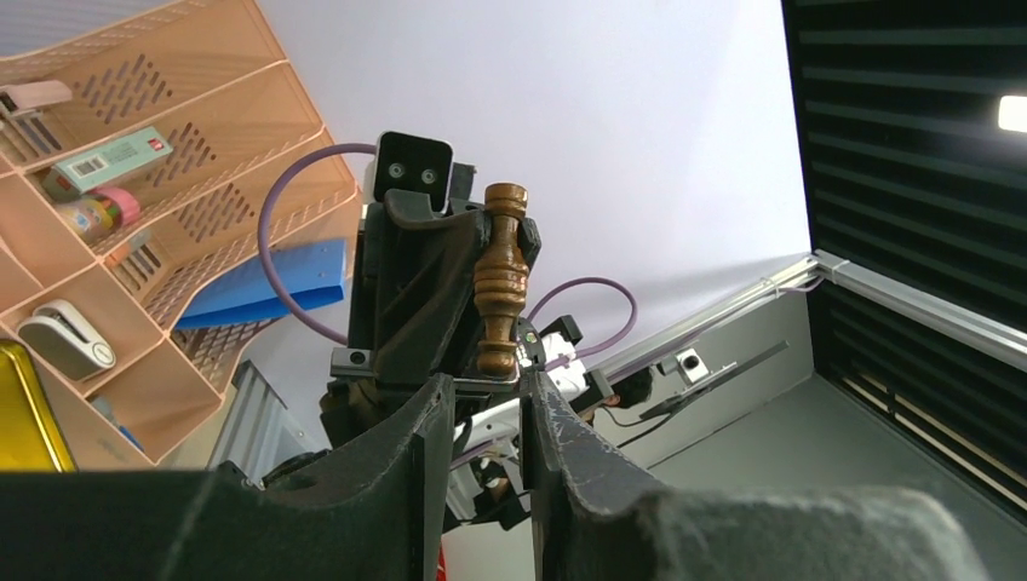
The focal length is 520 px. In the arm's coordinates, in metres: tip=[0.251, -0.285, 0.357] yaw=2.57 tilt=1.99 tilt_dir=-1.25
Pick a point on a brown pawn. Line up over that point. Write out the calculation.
Brown pawn: pixel (500, 269)
Spot straight below the gripper: (494, 383)
Offset right in the image ~ -0.027 m
Offset up in the image ~ -0.001 m
Image right, in the arm's axes = (cos(yaw), sin(yaw)) = (cos(2.57), sin(2.57)) = (-0.841, 0.541)
Image up, in the arm's axes = (-sin(yaw), cos(yaw)) = (-0.541, -0.841)
Move = offset right * image right + offset up * image up = -0.027 * (-0.841, 0.541) + (-0.001) * (-0.541, -0.841) = (0.023, -0.014) m
Target = tip + move = (0.251, -0.285) + (0.023, -0.014) = (0.274, -0.299) m
Length of the move = sqrt(0.023**2 + (-0.014)**2) = 0.027 m
Already lined up (within 0.02 m)? 0.027 >= 0.02, so no
